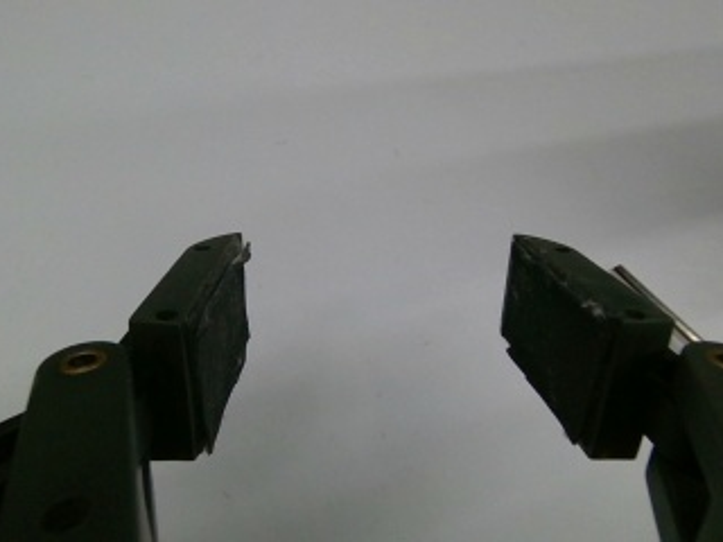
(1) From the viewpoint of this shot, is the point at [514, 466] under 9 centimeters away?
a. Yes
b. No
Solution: b
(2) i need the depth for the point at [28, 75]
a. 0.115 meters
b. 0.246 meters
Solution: b
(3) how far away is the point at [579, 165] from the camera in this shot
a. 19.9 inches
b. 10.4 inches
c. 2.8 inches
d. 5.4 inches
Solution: b
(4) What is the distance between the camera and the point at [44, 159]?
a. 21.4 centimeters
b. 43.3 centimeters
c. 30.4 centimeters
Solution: a
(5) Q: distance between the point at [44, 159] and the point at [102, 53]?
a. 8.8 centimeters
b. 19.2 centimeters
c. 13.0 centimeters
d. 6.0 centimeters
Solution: a
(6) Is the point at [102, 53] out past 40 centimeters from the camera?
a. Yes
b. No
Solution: b
